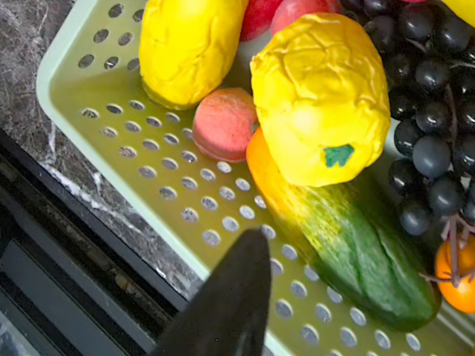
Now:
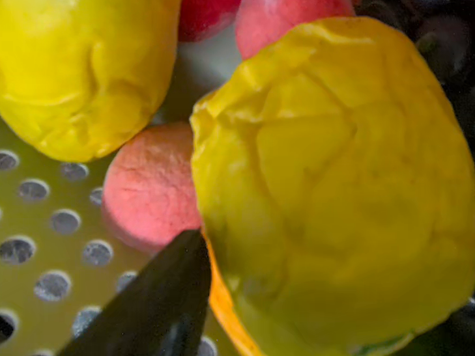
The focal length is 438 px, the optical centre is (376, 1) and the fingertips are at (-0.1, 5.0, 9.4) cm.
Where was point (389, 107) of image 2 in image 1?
[343, 46]
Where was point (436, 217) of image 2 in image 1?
[363, 93]
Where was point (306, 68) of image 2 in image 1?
[307, 31]
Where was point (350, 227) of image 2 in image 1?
[323, 91]
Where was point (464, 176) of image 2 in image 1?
[379, 77]
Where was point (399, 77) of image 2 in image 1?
[350, 36]
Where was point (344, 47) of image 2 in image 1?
[325, 24]
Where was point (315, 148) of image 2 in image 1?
[309, 60]
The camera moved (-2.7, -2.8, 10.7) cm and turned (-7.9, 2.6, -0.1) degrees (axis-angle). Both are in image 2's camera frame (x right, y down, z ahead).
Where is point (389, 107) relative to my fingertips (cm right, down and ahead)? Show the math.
Same point in image 1: (343, 46)
Lens distortion: small
With the camera's turn undone = (343, 46) rotated by (7.9, -2.6, 0.1) degrees = (323, -15)
Parallax in y = -15 - 107 = -122 px
Pixels from centre = -15 - 1 = -16 px
Depth = (focal length * move down - pixels from centre * move ahead) / parallax = (438 * (-2.8) - (-16) * 10.7) / (-122) = (-1226.4 - (-171.2)) / (-122) = -1055.2 / (-122) = 8.6 cm
Right of the camera = (x - centre x) * depth / focal length = (389 - 376) * 8.6 / 438 = 0.3 cm
Down from the camera = (y - centre y) * depth / focal length = (107 - 1) * 8.6 / 438 = 2.1 cm
From the fingertips = (right, down, depth) - fingertips = (0.3, 2.1, 8.6) - (-0.1, 5.0, 9.4) = (0.4, -2.9, -0.8) cm
Between the fingers? no
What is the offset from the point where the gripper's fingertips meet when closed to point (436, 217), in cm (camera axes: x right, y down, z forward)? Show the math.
Same point in image 1: (363, 93)
Lens distortion: small
With the camera's turn undone = (363, 93) rotated by (7.9, -2.6, 0.1) degrees = (343, 31)
Parallax in y = 31 - 217 = -186 px
Pixels from centre = 31 - 1 = 30 px
Depth = (focal length * move down - pixels from centre * move ahead) / parallax = (438 * (-2.8) - 30 * 10.7) / (-186) = (-1226.4 - 321) / (-186) = -1547.4 / (-186) = 8.3 cm
Right of the camera ~ 1.1 cm
Down from the camera ~ 3.9 cm
From the fingertips = (right, down, depth) - fingertips = (1.1, 3.9, 8.3) - (-0.1, 5.0, 9.4) = (1.2, -1.1, -1.1) cm
Between the fingers? maybe
